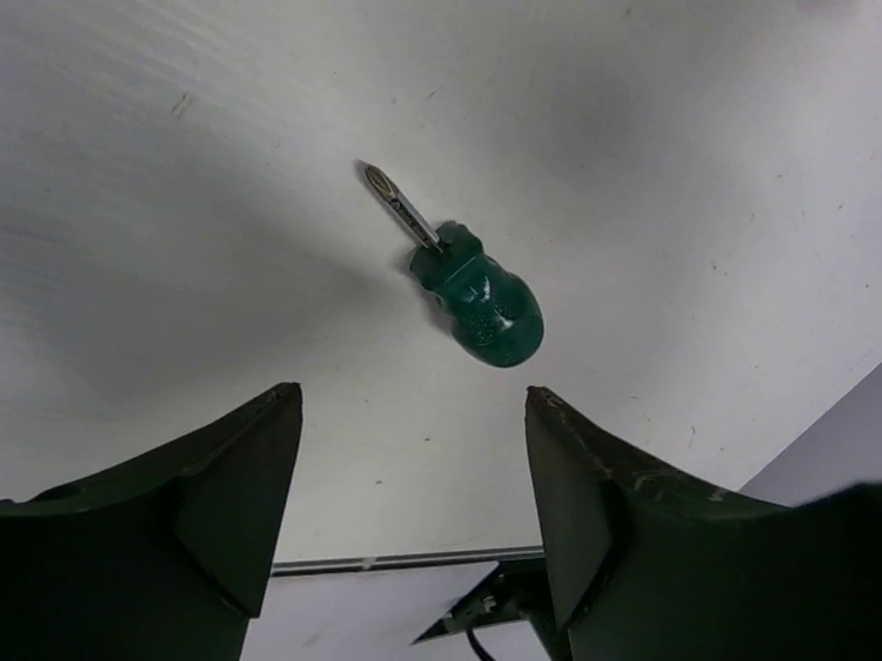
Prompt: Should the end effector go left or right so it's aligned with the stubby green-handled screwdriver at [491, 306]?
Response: right

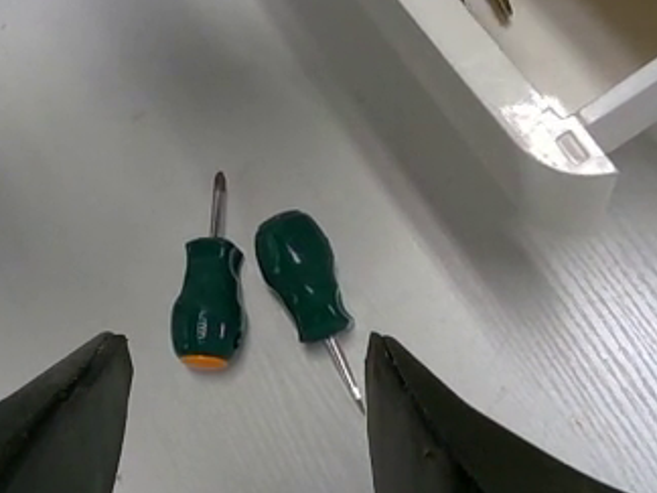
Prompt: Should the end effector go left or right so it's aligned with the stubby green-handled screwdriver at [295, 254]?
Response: right

